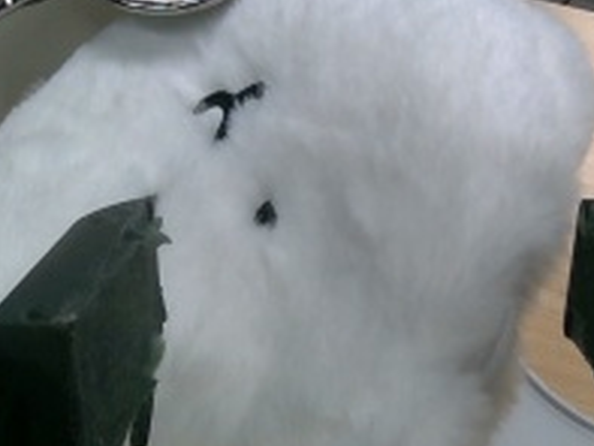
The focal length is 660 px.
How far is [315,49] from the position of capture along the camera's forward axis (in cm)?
13.3

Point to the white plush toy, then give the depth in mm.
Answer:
(339, 254), 113 mm

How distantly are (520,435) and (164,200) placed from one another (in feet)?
0.424

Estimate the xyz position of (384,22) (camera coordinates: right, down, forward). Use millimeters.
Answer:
(17, -39, 126)

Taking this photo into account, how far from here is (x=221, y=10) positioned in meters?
0.154

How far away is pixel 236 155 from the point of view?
5.35 inches

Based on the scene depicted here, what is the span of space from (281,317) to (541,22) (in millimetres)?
74

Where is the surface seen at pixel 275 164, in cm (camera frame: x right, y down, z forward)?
(-0.4, -1.2, 13.0)

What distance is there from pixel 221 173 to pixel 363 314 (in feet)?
0.156

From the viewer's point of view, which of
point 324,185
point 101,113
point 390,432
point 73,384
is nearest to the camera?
point 73,384

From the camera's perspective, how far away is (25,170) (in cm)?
14.1

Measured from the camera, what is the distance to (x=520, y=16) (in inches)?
4.82

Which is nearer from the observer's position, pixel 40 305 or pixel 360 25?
pixel 40 305

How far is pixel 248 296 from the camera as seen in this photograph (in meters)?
0.116

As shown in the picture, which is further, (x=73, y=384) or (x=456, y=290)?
(x=456, y=290)

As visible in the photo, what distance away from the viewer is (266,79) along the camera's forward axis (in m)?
0.139

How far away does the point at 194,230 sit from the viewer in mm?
128

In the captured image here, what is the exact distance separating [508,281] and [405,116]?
0.034 m
